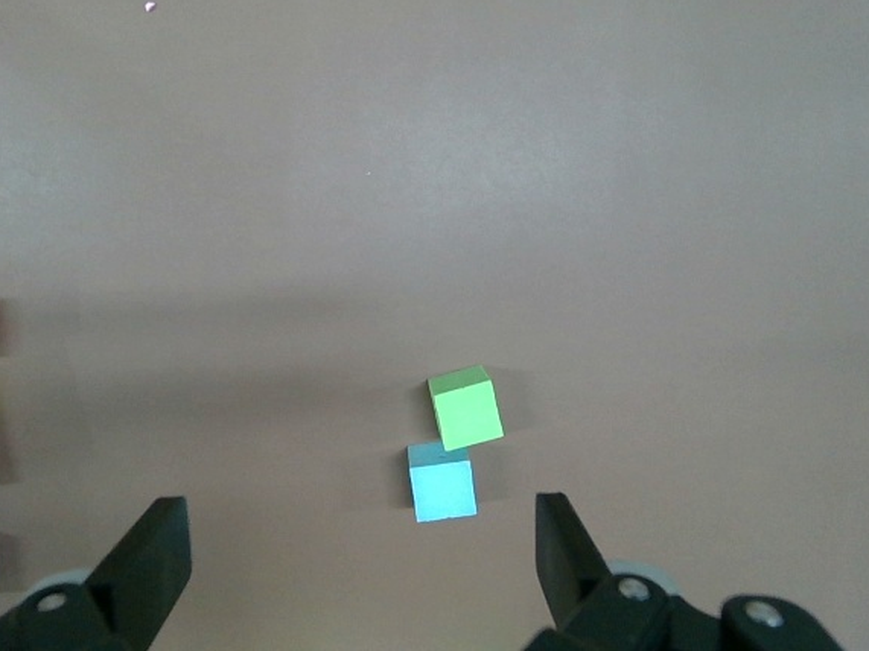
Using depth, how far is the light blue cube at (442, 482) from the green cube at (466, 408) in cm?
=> 8.2 centimetres
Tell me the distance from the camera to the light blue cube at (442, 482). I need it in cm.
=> 58.7 centimetres
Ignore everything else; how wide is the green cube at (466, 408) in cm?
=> 6.1 centimetres
